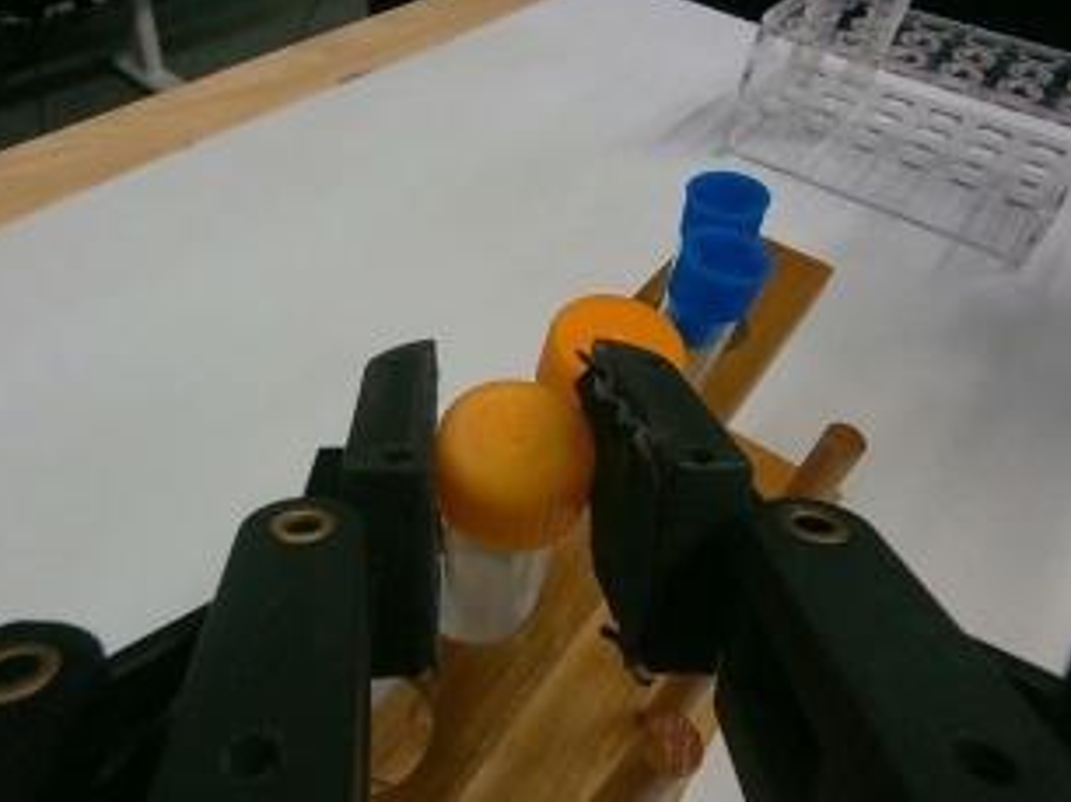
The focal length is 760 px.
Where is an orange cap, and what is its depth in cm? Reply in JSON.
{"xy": [516, 446], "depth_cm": 8.8}
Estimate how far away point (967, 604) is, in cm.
22.7
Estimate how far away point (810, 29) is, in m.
0.372
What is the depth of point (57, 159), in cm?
40.8
